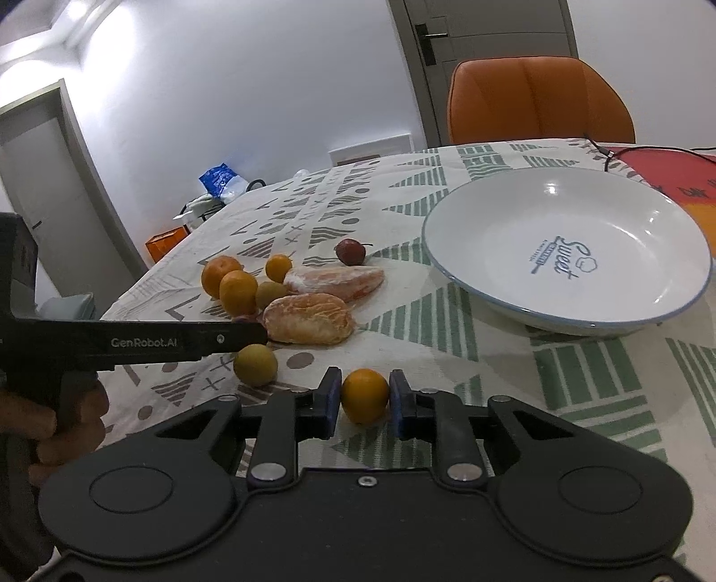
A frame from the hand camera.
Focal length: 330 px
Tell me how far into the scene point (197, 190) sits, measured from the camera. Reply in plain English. It's roughly 2.0 metres from the lens.
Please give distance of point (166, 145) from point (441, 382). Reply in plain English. They're about 2.4 metres apart.
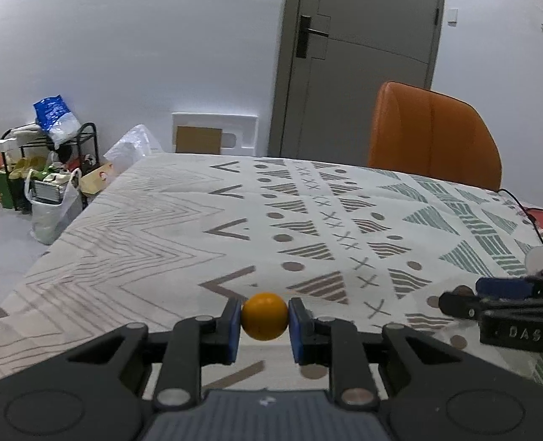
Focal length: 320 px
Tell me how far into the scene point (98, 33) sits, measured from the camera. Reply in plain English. It's roughly 1.3 metres from the lens.
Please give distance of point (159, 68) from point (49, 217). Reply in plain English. They're about 0.9 metres apart.
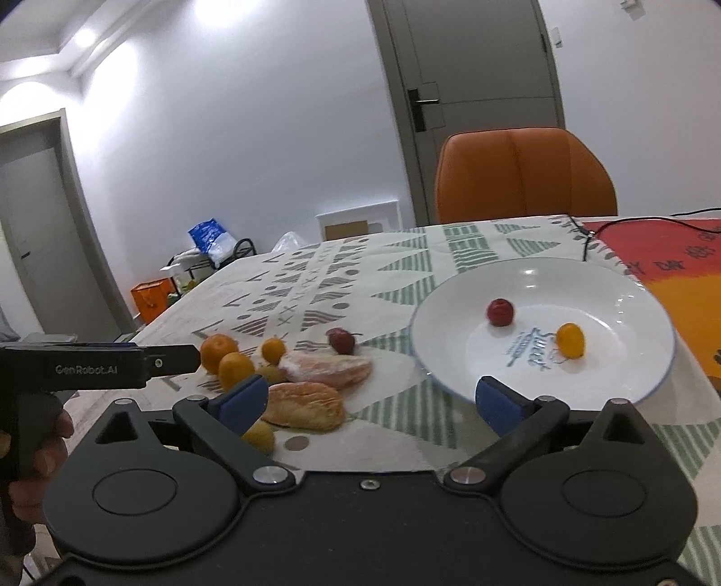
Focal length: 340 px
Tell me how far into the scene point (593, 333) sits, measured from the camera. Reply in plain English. It's roughly 0.2 metres from the lens.
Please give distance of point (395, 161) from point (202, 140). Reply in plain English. They're about 1.2 metres apart.
